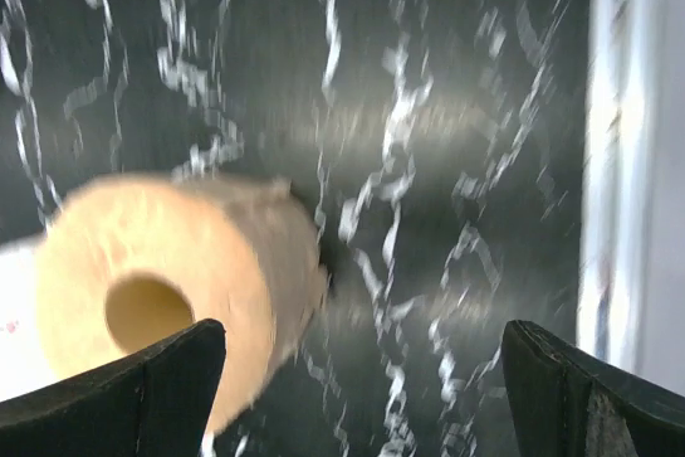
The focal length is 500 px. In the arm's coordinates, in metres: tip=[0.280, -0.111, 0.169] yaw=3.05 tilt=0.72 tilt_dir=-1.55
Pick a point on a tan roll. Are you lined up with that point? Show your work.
Tan roll: at (143, 256)
Going straight down, the gripper lands at: (394, 258)
Gap right in the image: about -0.097 m
Gap up in the image: about 0.014 m
Image right, in the arm's axes = (cos(yaw), sin(yaw)) = (cos(3.05), sin(3.05)) = (-0.996, 0.091)
Image up, in the arm's axes = (-sin(yaw), cos(yaw)) = (-0.091, -0.996)
Move = gap right * image right + gap up * image up = -0.097 * (-0.996, 0.091) + 0.014 * (-0.091, -0.996) = (0.095, -0.023) m
New position = tip + move = (0.280, -0.111) + (0.095, -0.023) = (0.375, -0.134) m
Distance to move = sqrt(0.095^2 + (-0.023)^2) = 0.098 m
Lined up (within 0.02 m)? 0.098 >= 0.02, so no
